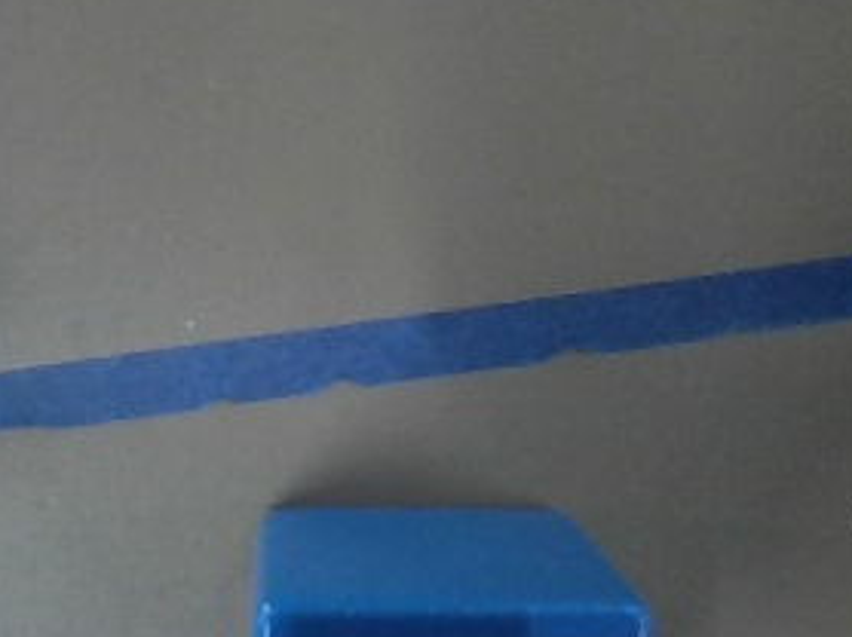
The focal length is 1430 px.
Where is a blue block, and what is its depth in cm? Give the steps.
Location: (360, 583)
Edges: (259, 585), (618, 573)
Apparent size = sqrt((618 - 259)^2 + (585 - 573)^2) = 359 px
Actual size ≈ 4.8 cm
Depth = focal length * actual size / apparent size = 1430 * 4.8 / 359 = 19.1 cm
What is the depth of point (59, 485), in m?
0.22
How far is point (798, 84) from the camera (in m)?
0.21
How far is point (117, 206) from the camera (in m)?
0.21
